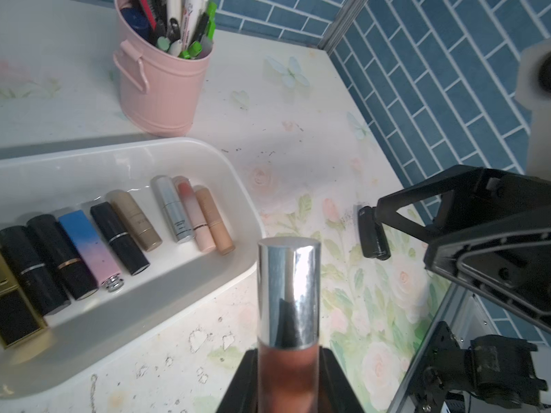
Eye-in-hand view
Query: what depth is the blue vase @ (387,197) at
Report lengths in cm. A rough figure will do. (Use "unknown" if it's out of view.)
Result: unknown
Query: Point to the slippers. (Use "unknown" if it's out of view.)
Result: unknown
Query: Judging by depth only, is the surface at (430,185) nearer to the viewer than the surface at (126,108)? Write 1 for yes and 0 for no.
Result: 1
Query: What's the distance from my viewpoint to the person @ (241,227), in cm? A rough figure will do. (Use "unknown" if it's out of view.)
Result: unknown
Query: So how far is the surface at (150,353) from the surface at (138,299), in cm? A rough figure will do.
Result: ~5 cm.
